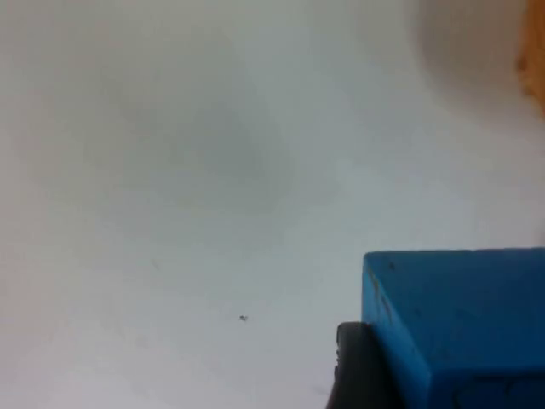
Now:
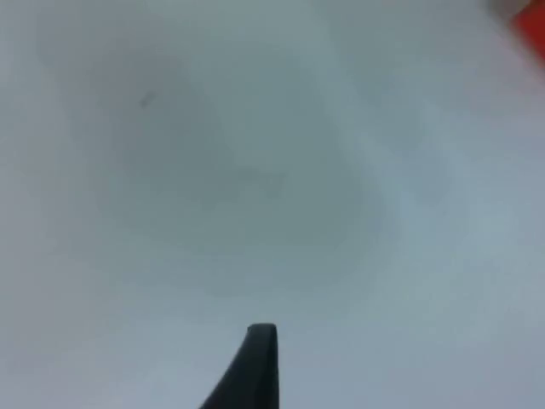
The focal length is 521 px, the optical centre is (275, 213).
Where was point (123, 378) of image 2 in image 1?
out of view
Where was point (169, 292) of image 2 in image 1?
out of view
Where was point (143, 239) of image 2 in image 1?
out of view
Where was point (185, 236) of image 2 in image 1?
out of view
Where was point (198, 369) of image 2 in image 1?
out of view
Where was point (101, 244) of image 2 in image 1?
out of view
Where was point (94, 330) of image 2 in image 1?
out of view
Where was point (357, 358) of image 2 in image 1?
out of view
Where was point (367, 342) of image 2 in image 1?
out of view
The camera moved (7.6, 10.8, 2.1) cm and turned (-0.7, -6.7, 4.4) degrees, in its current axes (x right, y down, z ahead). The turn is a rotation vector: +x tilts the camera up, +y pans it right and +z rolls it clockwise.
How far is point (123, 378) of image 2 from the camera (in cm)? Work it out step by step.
Match in image 1: out of view, so can't triangulate
Estimated depth ≈ 26.7 cm
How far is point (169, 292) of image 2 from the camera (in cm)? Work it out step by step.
Match in image 1: out of view, so can't triangulate
Estimated depth ≈ 26.1 cm
